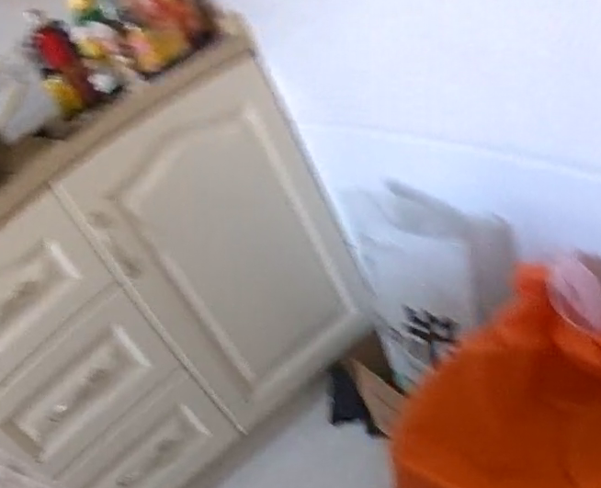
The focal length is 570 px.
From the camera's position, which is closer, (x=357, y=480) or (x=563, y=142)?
(x=563, y=142)

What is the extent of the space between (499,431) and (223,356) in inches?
26.11

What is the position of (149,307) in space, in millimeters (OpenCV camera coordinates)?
(-277, 106, 1015)

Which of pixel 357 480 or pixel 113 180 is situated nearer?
pixel 113 180

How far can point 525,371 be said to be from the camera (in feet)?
1.876

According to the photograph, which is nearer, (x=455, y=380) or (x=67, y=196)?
(x=455, y=380)

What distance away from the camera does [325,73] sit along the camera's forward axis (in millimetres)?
841

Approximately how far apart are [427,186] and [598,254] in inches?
11.19

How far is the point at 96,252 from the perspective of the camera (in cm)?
94.4

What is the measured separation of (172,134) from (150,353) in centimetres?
40.2

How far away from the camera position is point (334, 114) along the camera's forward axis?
35.47 inches

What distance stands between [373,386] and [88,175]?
0.620 metres

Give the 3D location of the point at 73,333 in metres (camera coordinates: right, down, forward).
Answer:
(-0.409, 0.139, 0.955)

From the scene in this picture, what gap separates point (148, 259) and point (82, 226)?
13.9cm

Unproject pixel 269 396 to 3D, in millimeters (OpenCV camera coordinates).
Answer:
(-69, 325, 1195)

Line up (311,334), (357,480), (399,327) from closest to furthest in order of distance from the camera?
(399,327) → (357,480) → (311,334)

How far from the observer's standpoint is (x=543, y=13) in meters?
0.457

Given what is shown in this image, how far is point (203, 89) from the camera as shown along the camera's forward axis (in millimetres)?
962

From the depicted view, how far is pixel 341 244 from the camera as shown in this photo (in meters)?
1.186

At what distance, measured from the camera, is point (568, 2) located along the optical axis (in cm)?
42.5

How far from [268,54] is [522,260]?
556 millimetres

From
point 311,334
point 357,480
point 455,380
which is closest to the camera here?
point 455,380

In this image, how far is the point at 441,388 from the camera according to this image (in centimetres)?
59.7
